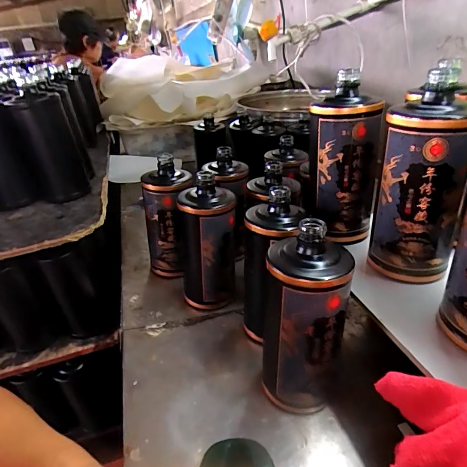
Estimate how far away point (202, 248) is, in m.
0.464
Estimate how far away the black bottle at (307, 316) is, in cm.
34.2
